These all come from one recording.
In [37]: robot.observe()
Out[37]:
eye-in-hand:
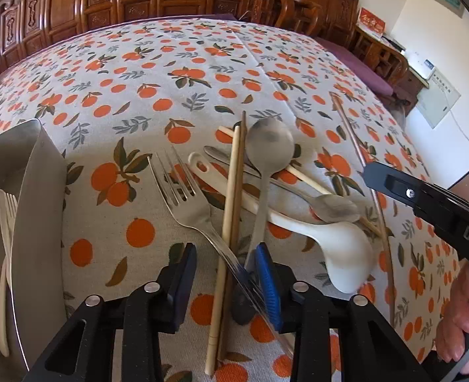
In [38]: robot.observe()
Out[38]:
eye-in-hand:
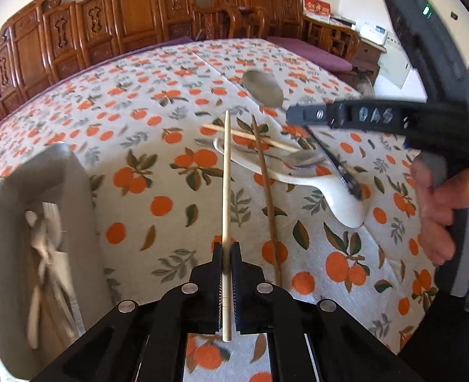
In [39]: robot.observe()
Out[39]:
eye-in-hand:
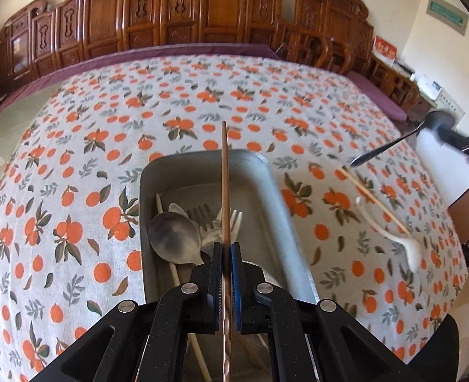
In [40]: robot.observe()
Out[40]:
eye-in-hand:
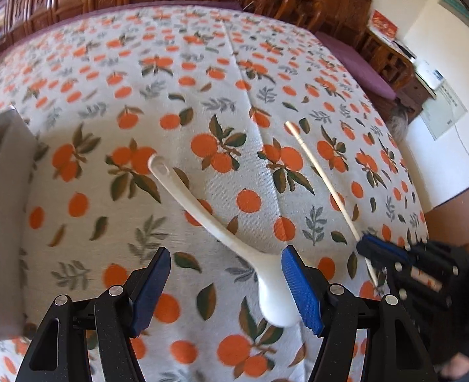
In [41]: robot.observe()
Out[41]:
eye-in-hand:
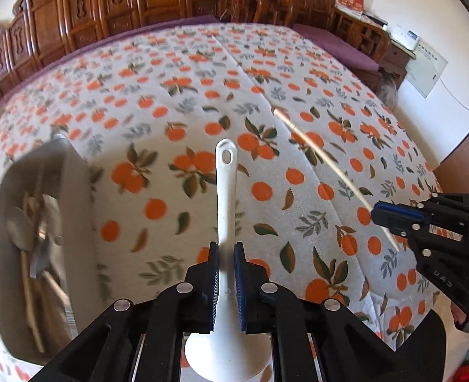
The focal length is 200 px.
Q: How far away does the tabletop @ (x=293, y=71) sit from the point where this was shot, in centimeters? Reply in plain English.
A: Depth: 32.7 centimetres.
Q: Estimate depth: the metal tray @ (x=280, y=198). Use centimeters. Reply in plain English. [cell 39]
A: Roughly 17.8 centimetres.
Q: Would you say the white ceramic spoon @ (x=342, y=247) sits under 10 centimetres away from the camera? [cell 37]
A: no
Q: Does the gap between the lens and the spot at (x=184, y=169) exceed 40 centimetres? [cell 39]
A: no
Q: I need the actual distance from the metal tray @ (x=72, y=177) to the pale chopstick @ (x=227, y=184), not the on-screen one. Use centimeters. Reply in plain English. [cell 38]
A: Around 13.2 centimetres.
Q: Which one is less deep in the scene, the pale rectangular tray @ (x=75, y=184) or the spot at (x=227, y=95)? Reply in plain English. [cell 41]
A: Pretty sure it's the pale rectangular tray @ (x=75, y=184).
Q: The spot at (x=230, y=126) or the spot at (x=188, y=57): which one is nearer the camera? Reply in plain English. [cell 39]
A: That would be the spot at (x=230, y=126).
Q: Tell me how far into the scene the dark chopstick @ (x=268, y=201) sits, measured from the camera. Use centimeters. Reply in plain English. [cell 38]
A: Its depth is about 18.2 centimetres.
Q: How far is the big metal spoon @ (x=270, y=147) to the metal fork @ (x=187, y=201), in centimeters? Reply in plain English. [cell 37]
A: roughly 8.0 centimetres
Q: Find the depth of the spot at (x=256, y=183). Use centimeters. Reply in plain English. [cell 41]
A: Close to 19.8 centimetres.
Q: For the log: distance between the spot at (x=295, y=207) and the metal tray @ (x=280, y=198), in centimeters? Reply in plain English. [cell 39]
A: I get 7.1 centimetres.
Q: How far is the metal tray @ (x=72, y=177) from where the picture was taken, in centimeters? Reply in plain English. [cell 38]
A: Roughly 13.1 centimetres.
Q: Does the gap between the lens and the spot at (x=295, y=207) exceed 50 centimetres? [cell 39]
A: no
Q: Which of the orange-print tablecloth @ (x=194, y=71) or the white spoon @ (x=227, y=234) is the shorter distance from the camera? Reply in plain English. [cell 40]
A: The white spoon, it seems.
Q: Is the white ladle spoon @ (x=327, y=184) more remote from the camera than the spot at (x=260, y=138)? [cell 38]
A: no
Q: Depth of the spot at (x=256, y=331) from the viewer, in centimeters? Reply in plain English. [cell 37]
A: Looks like 10.8 centimetres.
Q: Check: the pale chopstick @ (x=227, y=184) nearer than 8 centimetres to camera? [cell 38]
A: no
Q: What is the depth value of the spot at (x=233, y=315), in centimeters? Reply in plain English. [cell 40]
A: The spot at (x=233, y=315) sits about 12.5 centimetres away.
